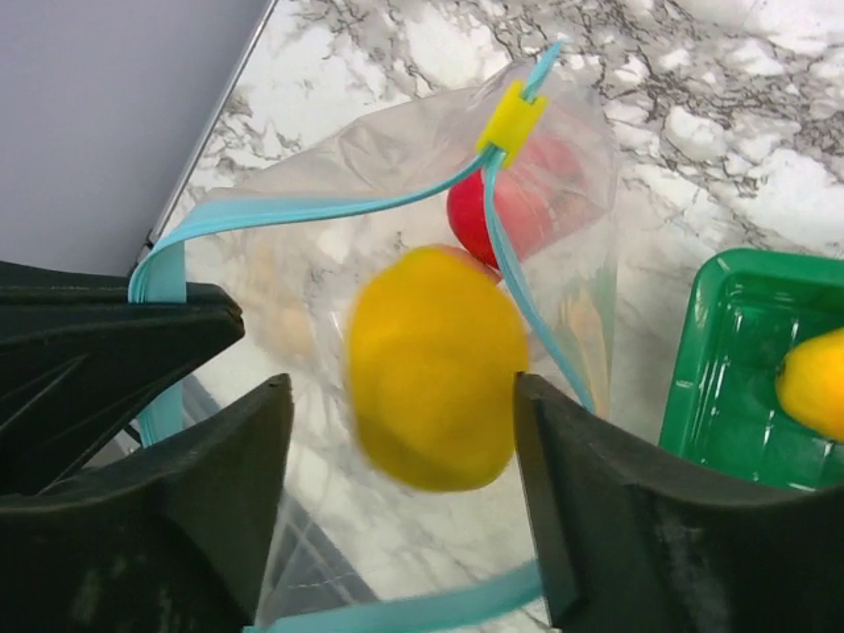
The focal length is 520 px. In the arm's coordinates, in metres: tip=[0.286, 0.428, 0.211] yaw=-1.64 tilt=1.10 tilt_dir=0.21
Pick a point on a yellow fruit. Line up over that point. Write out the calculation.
Yellow fruit: pixel (810, 383)
Where the gripper would land: (567, 393)
Offset right in the image ≈ 0.116 m
Offset up in the image ≈ 0.001 m
Image right, in the arm's axes = (cos(yaw), sin(yaw)) = (cos(-1.64), sin(-1.64)) = (-0.069, -0.998)
Image up, in the arm's axes = (-sin(yaw), cos(yaw)) = (0.998, -0.069)
Move = offset right × image right + offset up × image up = 0.116 × (-0.069, -0.998) + 0.001 × (0.998, -0.069) = (-0.007, -0.116) m
Target = tip + move = (0.286, 0.428) + (-0.007, -0.116) = (0.279, 0.312) m
Length of the move = √((-0.007)² + (-0.116)²) = 0.116 m
Lined up already (within 0.02 m)? 0.116 ≥ 0.02, so no
